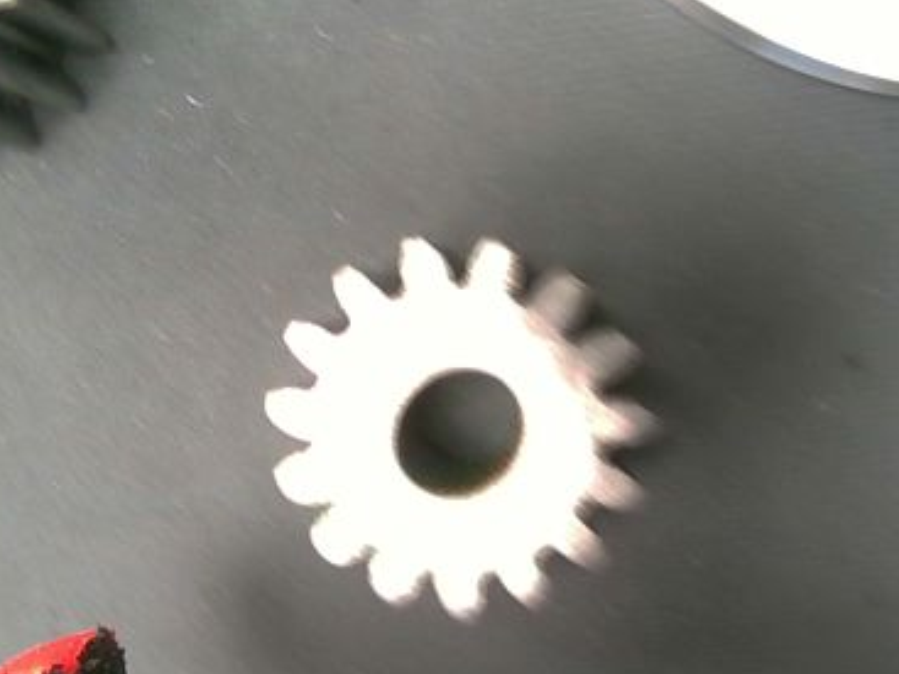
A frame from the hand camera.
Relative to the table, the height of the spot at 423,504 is 2.2 centimetres.
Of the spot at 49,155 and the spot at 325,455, the spot at 325,455 is higher.
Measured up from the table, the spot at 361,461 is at 2.1 centimetres.
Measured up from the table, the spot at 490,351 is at 2.1 centimetres.
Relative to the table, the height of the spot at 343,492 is 2.1 centimetres.
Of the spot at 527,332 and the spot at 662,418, the spot at 662,418 is lower.
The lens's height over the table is 12.6 centimetres.
